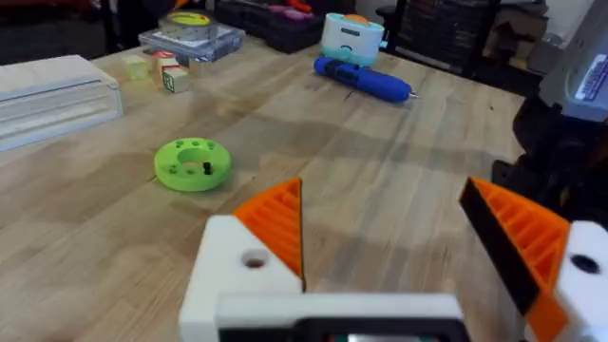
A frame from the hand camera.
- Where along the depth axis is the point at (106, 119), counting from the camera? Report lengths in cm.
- approximately 48.0 centimeters
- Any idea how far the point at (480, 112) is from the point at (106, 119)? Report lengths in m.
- approximately 0.686 meters
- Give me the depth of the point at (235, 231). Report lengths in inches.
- approximately 5.6 inches
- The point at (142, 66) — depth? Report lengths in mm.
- approximately 583 millimeters
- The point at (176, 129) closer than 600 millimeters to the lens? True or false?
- true
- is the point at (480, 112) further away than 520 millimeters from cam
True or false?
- true
